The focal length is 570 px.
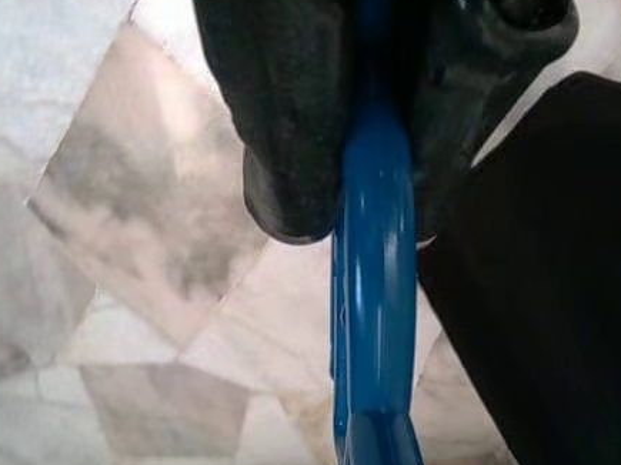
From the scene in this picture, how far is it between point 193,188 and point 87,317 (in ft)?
0.925

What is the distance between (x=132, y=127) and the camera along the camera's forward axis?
74.5cm

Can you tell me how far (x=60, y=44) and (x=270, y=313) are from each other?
1.586 feet

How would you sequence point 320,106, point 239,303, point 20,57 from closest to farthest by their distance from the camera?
1. point 320,106
2. point 20,57
3. point 239,303

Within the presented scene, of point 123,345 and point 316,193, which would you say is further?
point 123,345

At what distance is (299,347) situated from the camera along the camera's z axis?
98.5 cm

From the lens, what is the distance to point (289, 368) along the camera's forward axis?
1.011 meters

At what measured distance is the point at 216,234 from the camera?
843mm

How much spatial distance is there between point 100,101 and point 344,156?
0.723m

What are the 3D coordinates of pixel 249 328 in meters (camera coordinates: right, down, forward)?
(-0.102, 0.160, 0.947)

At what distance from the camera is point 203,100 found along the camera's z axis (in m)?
0.737

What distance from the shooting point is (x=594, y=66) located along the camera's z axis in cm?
76.4

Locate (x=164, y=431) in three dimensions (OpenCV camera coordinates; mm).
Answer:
(-271, 371, 1057)

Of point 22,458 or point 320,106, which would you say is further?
point 22,458

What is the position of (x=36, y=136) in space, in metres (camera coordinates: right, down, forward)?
(-0.343, -0.120, 0.737)

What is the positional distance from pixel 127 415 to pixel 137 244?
370 millimetres

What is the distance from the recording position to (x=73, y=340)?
0.915m

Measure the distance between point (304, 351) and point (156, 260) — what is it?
30.8 centimetres

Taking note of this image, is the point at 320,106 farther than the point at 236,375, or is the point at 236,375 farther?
the point at 236,375

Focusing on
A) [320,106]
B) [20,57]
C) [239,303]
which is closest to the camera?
[320,106]

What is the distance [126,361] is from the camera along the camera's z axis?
952mm

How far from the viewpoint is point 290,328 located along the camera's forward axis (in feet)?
3.147

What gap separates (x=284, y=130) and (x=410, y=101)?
0.015 meters
